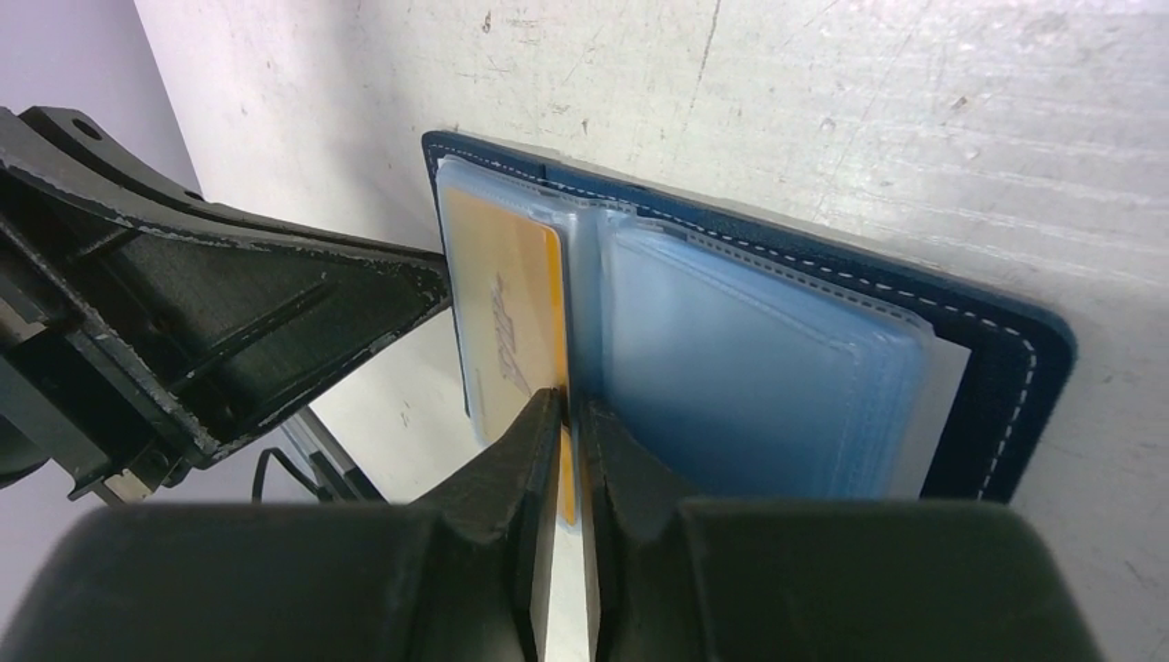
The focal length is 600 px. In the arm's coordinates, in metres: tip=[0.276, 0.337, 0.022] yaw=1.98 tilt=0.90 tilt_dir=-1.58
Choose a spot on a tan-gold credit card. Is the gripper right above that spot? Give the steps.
Tan-gold credit card: at (505, 255)
Spot straight below the gripper: (567, 403)
Gap right in the picture ≈ -0.021 m
Gap up in the picture ≈ 0.033 m
Picture right, in the arm's axes = (cos(yaw), sin(yaw)) = (cos(1.98), sin(1.98)) = (-0.398, 0.917)
Picture up, in the arm's axes = (-sin(yaw), cos(yaw)) = (-0.917, -0.398)
Move = gap right × picture right + gap up × picture up = -0.021 × (-0.398, 0.917) + 0.033 × (-0.917, -0.398) = (-0.022, -0.032) m
New position = tip + move = (0.276, 0.337) + (-0.022, -0.032) = (0.254, 0.305) m
Length of the move = √((-0.022)² + (-0.032)²) = 0.039 m
Lined up (within 0.02 m)? 0.039 ≥ 0.02, so no
